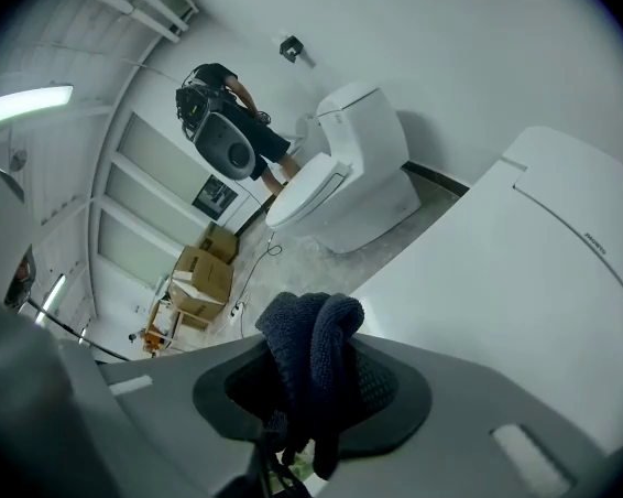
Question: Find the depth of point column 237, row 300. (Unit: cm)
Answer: 154.9 centimeters, roughly.

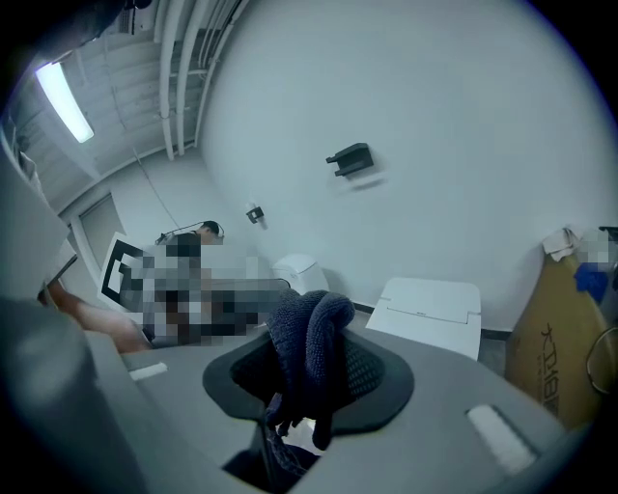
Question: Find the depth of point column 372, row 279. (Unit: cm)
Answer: 91.8 centimeters, roughly.

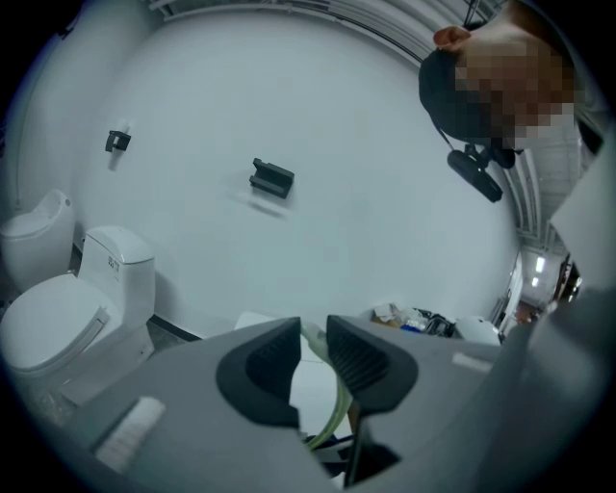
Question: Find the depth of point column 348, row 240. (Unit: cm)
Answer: 70.6 centimeters, roughly.

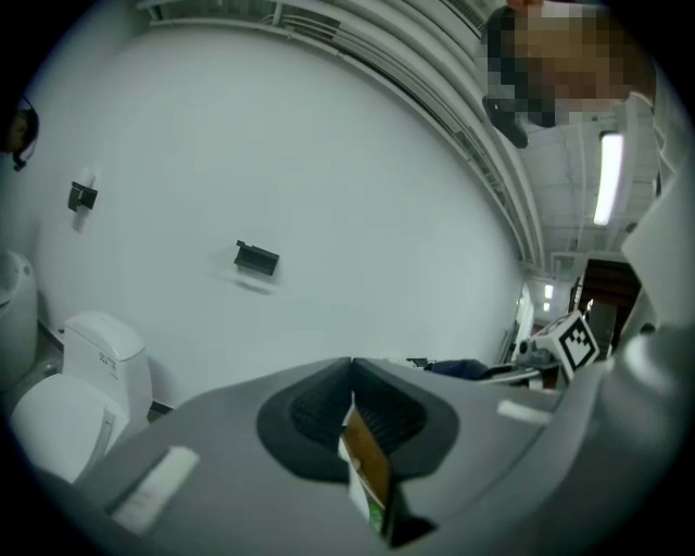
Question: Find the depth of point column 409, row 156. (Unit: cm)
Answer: 94.3 centimeters, roughly.

